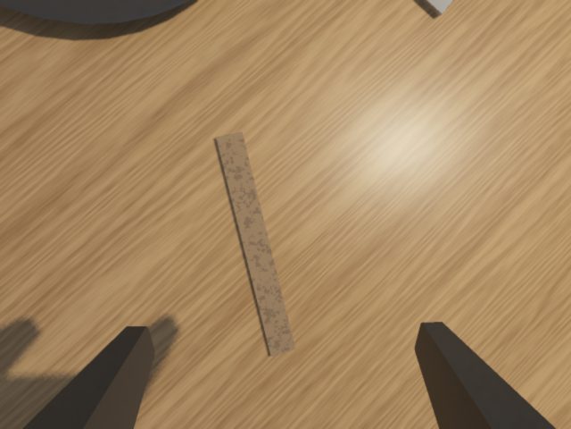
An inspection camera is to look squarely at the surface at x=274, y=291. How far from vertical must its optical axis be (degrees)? 0
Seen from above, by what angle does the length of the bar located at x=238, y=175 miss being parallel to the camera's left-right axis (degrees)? 76
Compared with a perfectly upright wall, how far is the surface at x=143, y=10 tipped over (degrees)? 75
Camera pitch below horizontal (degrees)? 80
